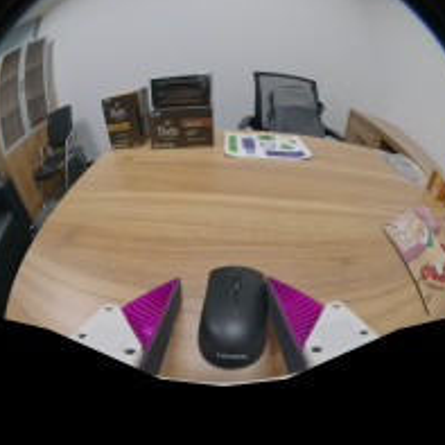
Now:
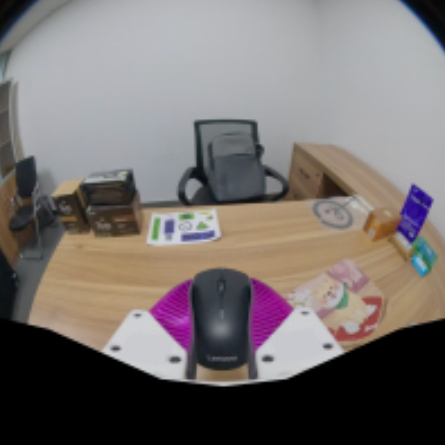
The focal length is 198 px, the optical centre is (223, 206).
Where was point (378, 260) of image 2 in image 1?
[442, 217]
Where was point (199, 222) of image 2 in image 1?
[283, 143]
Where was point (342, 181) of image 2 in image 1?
[400, 147]
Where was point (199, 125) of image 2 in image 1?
[259, 76]
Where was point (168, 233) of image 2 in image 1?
[249, 148]
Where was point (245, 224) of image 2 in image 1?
[331, 153]
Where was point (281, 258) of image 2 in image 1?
[374, 188]
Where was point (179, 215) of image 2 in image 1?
[258, 136]
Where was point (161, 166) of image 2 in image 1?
hidden
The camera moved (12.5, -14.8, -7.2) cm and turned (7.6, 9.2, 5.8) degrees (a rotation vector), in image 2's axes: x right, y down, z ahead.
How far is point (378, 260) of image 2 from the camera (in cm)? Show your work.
Match in image 1: (442, 217)
Lens distortion: too large to triangulate
Estimated depth: about 42.4 cm
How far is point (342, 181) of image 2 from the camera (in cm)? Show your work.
Match in image 1: (400, 147)
Lens distortion: too large to triangulate
Estimated depth: about 85.0 cm
